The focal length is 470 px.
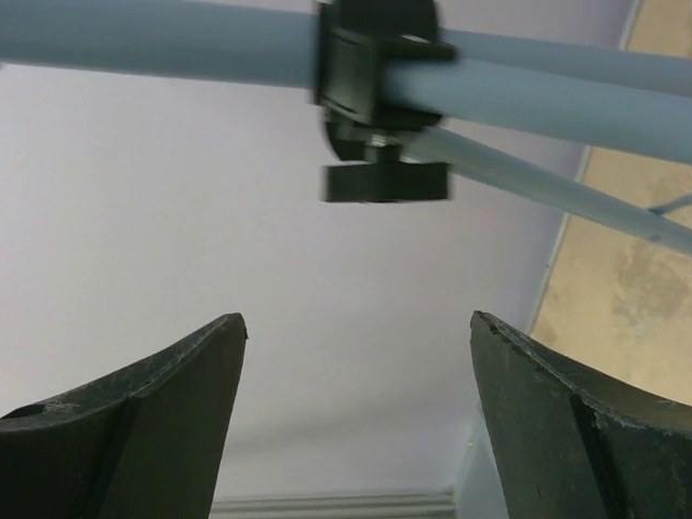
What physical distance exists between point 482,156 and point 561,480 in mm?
100

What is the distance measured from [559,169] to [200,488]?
0.549 metres

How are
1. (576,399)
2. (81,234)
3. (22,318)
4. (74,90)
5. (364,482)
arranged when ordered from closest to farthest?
1. (576,399)
2. (74,90)
3. (81,234)
4. (22,318)
5. (364,482)

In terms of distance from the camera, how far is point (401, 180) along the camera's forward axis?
0.120 metres

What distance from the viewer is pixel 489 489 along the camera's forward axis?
70.9 centimetres

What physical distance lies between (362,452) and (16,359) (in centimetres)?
52.6

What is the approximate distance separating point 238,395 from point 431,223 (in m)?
0.377

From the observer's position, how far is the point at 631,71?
0.122 m

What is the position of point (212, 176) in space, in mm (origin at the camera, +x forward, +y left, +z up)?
(536, 151, 94)

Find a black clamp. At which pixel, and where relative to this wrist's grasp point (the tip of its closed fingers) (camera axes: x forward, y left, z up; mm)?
(378, 65), offset (-49, -5, 69)

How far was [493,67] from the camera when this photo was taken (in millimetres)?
100

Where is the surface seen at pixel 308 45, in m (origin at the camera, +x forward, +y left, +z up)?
(0.112, 0.009, 0.051)

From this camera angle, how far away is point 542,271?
2.040 ft

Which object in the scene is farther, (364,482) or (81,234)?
(364,482)

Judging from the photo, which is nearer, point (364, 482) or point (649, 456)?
point (649, 456)

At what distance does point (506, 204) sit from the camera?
22.74 inches

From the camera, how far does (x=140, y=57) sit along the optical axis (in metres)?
0.110

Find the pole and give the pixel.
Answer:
(604, 108)

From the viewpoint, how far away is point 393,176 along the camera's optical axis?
0.119 m
